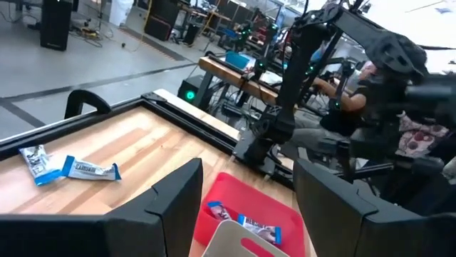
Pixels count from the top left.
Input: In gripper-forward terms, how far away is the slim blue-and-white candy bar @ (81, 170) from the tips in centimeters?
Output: About 23.9 cm.
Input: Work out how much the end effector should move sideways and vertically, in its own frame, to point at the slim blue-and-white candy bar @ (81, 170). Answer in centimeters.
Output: It's 25.8 cm to the left and 13.7 cm down in the gripper's frame.
